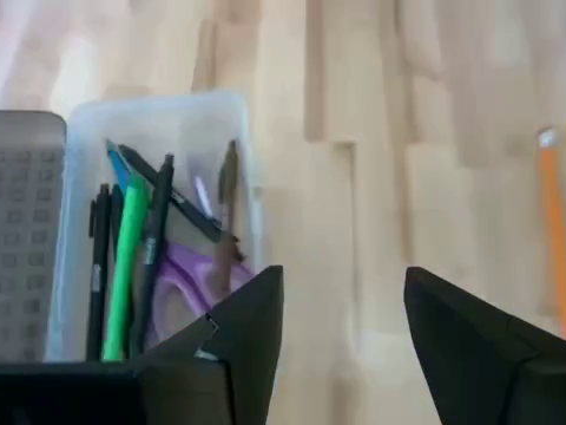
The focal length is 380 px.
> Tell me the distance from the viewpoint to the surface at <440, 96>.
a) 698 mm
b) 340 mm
b
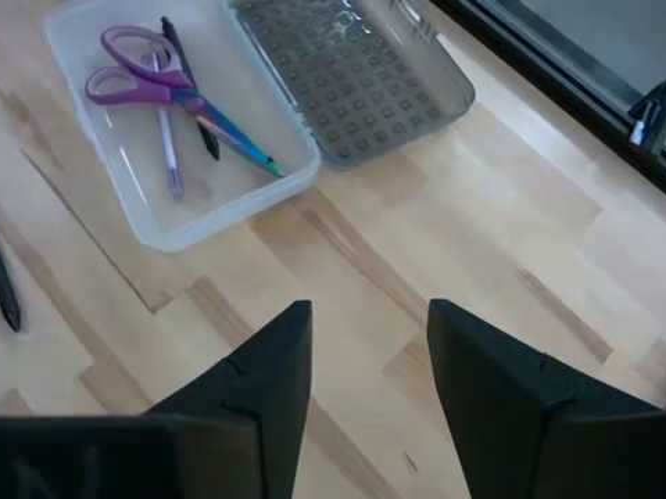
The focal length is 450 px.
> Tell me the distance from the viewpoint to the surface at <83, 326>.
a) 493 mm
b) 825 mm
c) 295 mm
c
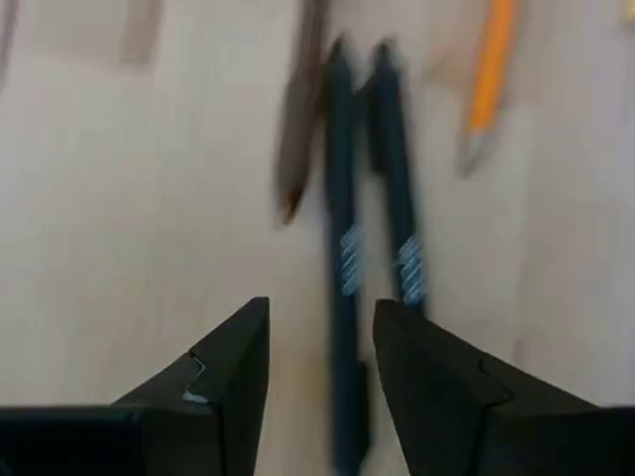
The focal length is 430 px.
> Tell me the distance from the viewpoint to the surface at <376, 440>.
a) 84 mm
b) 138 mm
b
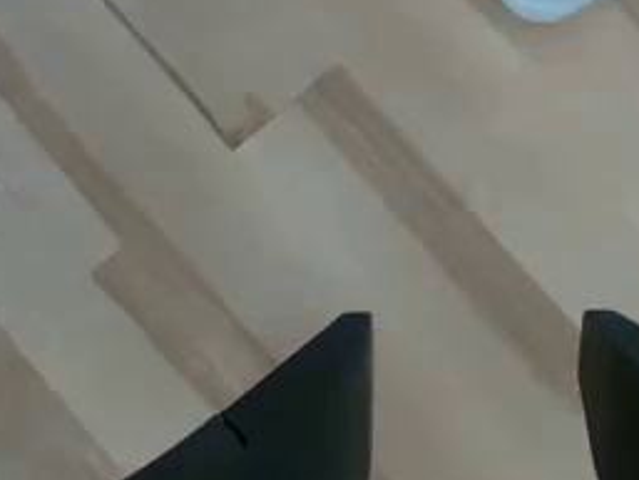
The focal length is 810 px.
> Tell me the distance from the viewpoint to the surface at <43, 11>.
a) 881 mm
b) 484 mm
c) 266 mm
c
